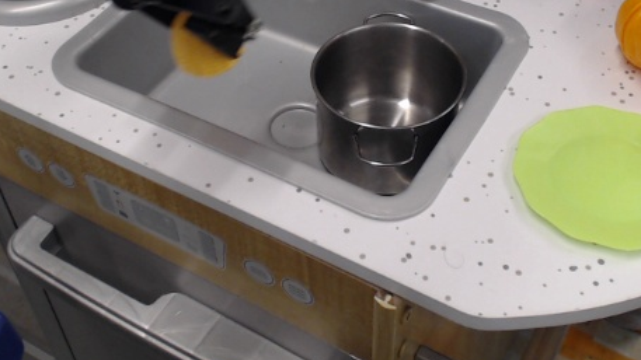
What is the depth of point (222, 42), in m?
0.420
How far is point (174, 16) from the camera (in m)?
0.465
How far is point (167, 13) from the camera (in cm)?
45.9
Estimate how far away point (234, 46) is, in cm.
44.8
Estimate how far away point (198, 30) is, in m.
0.406
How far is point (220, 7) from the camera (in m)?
0.388
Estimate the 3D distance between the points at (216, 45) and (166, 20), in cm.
5.5
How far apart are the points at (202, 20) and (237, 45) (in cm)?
4.6
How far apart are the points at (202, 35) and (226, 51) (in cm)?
2.7
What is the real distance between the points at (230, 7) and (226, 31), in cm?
3.5
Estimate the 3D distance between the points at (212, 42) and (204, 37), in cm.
0.8
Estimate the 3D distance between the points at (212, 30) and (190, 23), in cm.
1.3
